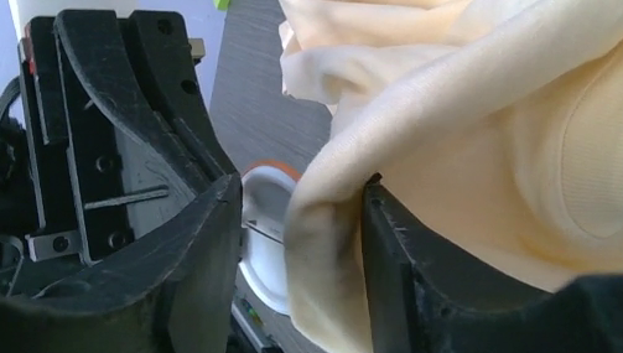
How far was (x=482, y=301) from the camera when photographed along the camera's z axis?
71mm

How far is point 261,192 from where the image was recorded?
155mm

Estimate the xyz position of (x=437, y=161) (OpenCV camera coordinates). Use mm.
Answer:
(39, -5, 165)

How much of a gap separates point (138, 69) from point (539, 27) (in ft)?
0.49

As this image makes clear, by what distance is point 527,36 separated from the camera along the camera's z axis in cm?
13.3

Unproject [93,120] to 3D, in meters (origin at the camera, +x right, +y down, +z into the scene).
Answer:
(-0.084, -0.022, 0.205)

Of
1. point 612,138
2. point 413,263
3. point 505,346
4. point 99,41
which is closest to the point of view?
point 505,346

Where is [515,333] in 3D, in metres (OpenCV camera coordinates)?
(0.017, 0.013, 0.046)

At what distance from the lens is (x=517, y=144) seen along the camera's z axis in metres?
0.16

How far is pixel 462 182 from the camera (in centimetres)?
16.6

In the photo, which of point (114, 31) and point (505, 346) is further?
point (114, 31)

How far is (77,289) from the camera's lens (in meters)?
0.08

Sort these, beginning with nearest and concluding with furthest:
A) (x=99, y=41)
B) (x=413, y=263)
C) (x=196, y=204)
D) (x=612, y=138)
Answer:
(x=413, y=263)
(x=196, y=204)
(x=612, y=138)
(x=99, y=41)

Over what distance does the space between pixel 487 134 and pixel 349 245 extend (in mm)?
57

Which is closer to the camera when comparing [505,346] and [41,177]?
[505,346]

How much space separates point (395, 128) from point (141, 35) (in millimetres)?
130

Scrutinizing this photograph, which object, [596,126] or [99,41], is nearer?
[596,126]

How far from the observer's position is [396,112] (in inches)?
5.16

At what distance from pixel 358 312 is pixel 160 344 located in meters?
0.08

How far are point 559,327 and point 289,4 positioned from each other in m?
0.32

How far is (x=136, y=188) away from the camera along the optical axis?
197mm

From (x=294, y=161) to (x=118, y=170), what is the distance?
0.27 metres

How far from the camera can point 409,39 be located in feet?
0.87
